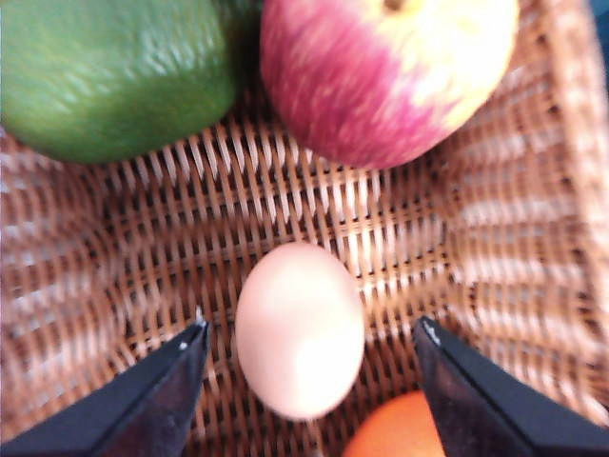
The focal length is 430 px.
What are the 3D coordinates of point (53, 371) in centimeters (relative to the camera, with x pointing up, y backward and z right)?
(-4.5, -13.5, -8.2)

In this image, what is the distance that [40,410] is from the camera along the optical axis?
0.129 meters

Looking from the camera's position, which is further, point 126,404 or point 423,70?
point 423,70

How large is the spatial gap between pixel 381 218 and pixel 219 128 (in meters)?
0.073

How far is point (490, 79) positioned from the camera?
0.386ft

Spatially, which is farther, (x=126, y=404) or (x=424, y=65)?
(x=424, y=65)

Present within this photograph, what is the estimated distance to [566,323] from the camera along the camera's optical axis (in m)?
0.143

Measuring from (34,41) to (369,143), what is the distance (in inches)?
3.51

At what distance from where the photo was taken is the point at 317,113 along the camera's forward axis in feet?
0.382

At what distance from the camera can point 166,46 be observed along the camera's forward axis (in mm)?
116

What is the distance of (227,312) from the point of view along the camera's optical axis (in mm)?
173

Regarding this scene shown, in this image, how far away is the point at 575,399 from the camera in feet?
0.476

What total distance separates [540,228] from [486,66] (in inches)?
2.41

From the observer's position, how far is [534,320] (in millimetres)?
152

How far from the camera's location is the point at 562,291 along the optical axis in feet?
0.463

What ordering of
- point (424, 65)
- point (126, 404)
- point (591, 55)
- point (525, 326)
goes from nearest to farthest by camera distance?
point (126, 404) → point (424, 65) → point (591, 55) → point (525, 326)

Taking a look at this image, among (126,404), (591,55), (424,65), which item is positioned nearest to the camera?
(126,404)

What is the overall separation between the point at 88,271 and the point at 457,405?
12.8 cm

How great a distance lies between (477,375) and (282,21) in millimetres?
94

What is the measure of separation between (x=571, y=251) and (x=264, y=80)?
10.9cm

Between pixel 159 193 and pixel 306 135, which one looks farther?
pixel 159 193

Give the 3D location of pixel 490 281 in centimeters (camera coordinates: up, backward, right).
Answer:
(-2.0, -16.4, 6.6)

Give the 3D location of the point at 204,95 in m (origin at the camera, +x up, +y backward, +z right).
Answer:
(0.040, -0.130, -0.034)
